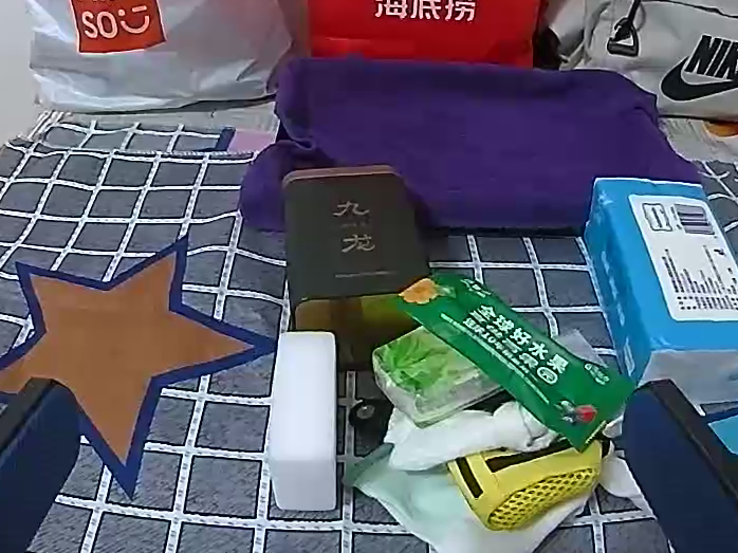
- the white foam block grasp width: 3.2 cm
- the white foam block range from camera: 28.0 cm
- which nearer the orange star at (x=113, y=340) vs the white plastic bag at (x=149, y=1): The orange star
- the white plastic bag at (x=149, y=1) / the white foam block at (x=301, y=436) distance: 38.8 cm
